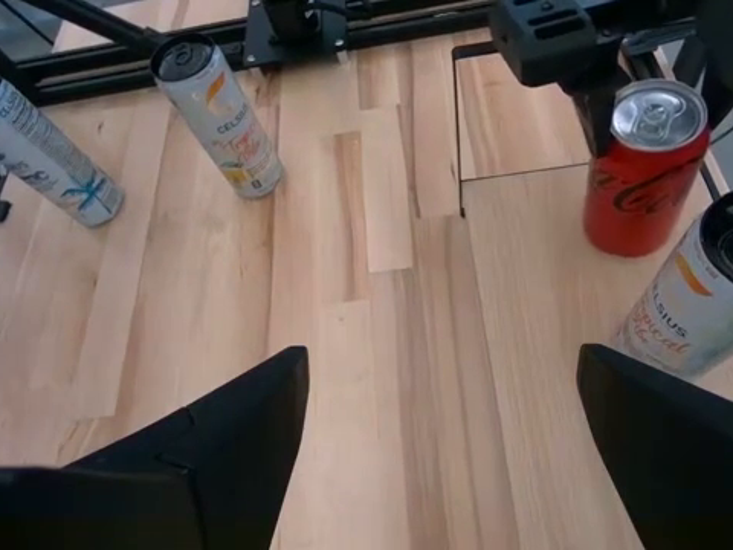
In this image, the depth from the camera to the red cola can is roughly 291 millimeters.
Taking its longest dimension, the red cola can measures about 118 millimeters.
